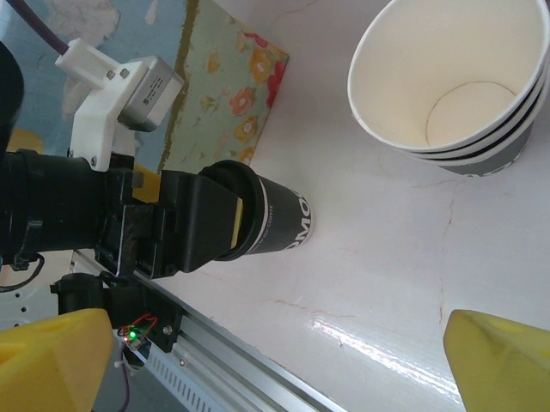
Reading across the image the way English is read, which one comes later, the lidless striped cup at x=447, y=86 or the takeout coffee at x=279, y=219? The lidless striped cup
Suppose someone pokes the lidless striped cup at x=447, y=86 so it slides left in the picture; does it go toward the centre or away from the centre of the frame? Toward the centre
